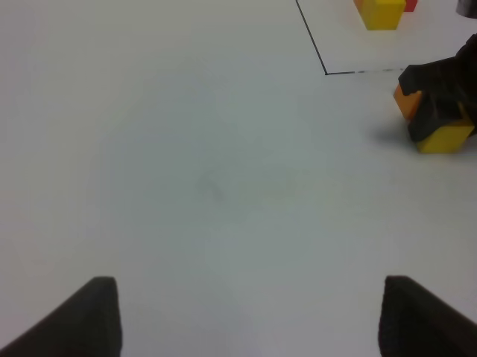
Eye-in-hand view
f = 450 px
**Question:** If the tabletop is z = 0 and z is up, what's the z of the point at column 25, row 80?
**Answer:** 0.0 in

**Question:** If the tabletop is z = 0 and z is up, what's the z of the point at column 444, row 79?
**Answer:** 3.5 in

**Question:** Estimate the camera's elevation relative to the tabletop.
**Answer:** 14.0 in

